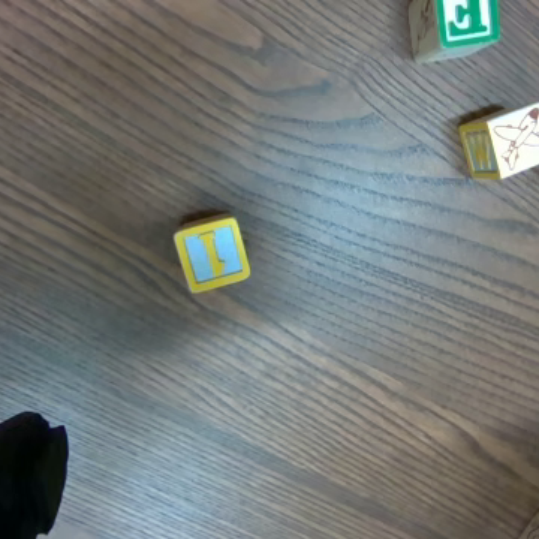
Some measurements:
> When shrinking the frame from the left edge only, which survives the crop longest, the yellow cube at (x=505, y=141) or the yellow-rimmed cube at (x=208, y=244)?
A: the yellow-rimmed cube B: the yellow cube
B
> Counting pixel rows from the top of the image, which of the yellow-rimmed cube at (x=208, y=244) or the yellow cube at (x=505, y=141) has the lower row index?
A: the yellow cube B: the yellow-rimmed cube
A
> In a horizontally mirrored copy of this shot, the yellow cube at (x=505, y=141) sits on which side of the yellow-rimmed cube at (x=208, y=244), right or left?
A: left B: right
A
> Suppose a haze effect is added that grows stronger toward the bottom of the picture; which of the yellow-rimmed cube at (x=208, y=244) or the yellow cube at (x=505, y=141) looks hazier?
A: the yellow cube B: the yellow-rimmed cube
B
